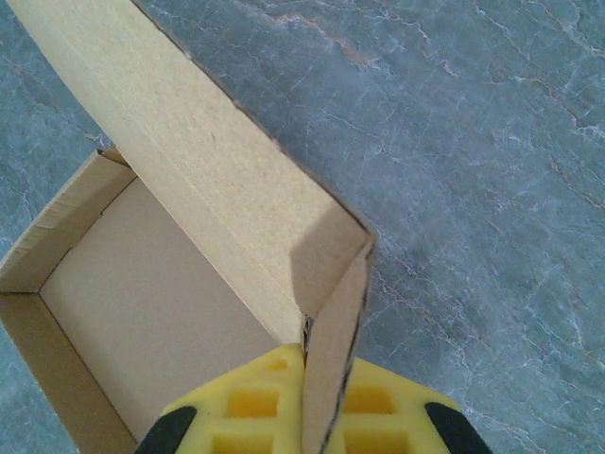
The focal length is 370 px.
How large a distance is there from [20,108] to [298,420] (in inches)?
16.01

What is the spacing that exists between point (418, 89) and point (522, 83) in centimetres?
6.3

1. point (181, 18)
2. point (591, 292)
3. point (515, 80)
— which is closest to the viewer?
point (591, 292)

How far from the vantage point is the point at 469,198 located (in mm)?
231

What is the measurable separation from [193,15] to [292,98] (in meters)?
0.119

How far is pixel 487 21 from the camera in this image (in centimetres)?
24.0

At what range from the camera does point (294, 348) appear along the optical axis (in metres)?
0.087

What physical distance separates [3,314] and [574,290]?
0.382m

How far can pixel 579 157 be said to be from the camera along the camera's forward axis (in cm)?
21.8

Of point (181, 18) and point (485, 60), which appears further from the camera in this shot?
point (181, 18)

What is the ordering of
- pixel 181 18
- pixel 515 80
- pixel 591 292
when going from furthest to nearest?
pixel 181 18 > pixel 515 80 > pixel 591 292

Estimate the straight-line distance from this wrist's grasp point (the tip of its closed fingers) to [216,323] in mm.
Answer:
176

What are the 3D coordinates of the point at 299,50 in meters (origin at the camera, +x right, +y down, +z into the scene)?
(-0.005, -0.128, 0.272)

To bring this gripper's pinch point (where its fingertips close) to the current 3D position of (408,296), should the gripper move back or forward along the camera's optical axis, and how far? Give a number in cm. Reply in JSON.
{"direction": "forward", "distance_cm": 14.1}

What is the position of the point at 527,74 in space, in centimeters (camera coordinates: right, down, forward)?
(14.0, -9.4, 23.0)

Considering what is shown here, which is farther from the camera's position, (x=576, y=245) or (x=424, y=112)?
(x=424, y=112)

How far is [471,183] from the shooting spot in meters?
0.232

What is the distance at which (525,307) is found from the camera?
217 mm

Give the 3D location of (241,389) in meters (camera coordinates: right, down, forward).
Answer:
(-0.012, 0.032, 0.071)

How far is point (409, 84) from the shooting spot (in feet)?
0.815

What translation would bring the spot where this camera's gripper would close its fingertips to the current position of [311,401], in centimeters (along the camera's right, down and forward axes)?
(0.1, -0.4, -2.8)

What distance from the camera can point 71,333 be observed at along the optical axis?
28.7 centimetres

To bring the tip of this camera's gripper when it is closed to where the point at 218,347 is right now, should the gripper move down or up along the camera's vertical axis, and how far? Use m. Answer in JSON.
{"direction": "down", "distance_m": 0.049}

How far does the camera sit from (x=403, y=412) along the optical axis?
2.43 inches

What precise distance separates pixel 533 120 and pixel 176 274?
0.259m

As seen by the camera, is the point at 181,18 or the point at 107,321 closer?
the point at 107,321
